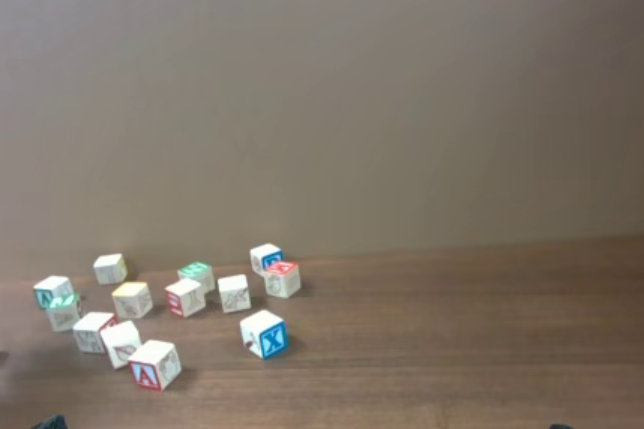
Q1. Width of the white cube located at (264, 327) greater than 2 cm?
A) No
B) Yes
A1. B

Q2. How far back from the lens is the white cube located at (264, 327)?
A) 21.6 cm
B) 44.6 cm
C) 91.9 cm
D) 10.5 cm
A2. B

